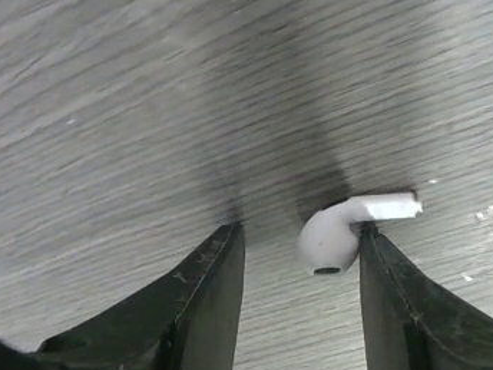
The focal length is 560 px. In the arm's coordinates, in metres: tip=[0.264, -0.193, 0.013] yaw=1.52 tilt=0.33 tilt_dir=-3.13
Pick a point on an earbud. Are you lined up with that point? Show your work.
Earbud: at (327, 243)
Spot straight below the gripper: (298, 238)
Offset right in the image ≈ 0.007 m
Offset up in the image ≈ -0.002 m
Image right, in the arm's axes = (cos(yaw), sin(yaw)) = (cos(1.52), sin(1.52)) = (0.051, 0.999)
Image up, in the arm's axes = (-sin(yaw), cos(yaw)) = (-0.999, 0.051)
Move = offset right * image right + offset up * image up = 0.007 * (0.051, 0.999) + (-0.002) * (-0.999, 0.051) = (0.002, 0.007) m
Target = tip + move = (0.264, -0.193) + (0.002, 0.007) = (0.266, -0.186) m
Length of the move = sqrt(0.002^2 + 0.007^2) = 0.007 m
Lined up (within 0.02 m)? 0.007 < 0.02, so yes
